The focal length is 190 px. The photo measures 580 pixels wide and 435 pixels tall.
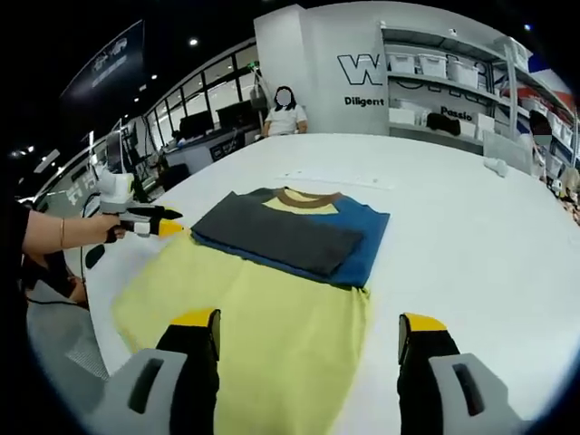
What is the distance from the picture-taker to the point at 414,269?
203 millimetres

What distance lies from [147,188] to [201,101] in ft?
7.511

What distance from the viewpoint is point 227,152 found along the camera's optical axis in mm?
2070

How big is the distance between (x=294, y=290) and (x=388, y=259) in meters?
0.123

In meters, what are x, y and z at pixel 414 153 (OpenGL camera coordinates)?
(0.407, 0.267, -0.562)

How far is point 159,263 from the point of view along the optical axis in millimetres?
268

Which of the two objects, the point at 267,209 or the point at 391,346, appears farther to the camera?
the point at 267,209

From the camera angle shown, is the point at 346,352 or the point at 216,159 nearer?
the point at 346,352

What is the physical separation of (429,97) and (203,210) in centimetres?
262.5

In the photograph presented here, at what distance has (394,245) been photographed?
0.796 ft

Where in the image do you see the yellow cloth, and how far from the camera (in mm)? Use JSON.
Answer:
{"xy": [263, 335], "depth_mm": 166}

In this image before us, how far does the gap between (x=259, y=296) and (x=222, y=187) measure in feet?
1.308

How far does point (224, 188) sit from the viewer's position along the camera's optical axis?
19.27 inches

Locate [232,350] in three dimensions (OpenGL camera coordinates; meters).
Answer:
(-0.068, -0.121, -0.153)

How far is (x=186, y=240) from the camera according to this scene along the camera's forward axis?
0.307 m

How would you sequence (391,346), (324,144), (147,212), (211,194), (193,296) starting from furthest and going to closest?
(324,144)
(211,194)
(147,212)
(193,296)
(391,346)

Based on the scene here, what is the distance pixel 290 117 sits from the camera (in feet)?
6.399

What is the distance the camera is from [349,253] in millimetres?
236
